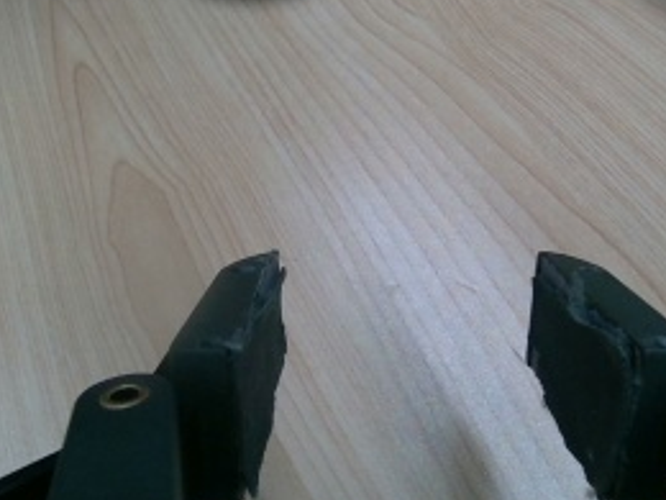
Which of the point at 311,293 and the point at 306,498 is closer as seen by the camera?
the point at 306,498

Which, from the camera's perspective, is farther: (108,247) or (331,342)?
(108,247)

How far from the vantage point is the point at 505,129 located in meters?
0.194

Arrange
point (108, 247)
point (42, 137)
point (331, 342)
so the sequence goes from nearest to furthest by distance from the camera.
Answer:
point (331, 342), point (108, 247), point (42, 137)

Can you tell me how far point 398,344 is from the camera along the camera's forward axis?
159 millimetres

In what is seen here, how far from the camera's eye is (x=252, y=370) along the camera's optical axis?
78mm

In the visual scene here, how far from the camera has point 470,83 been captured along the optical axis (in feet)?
0.675

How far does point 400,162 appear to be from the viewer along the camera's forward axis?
19.1 cm

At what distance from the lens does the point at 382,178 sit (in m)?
0.189

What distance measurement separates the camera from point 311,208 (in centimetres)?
18.6

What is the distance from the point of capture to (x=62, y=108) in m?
0.223

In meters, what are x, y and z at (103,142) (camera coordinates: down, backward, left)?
(-0.040, -0.212, 0.085)

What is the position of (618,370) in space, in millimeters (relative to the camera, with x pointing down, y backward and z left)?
(16, -72, -38)

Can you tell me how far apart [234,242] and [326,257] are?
0.102ft

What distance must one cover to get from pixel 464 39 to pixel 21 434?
0.202 m

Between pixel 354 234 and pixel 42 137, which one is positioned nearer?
pixel 354 234

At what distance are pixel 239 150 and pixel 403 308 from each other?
0.278 feet

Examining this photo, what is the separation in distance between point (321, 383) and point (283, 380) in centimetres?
1.1

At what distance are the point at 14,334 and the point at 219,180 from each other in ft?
0.263

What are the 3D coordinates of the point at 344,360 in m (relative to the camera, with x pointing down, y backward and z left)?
(0.032, -0.159, -0.004)

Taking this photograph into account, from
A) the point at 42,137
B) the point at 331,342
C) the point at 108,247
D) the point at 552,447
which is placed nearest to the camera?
the point at 552,447

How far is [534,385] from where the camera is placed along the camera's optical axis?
0.488 ft

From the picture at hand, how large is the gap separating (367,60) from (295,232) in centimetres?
8.0
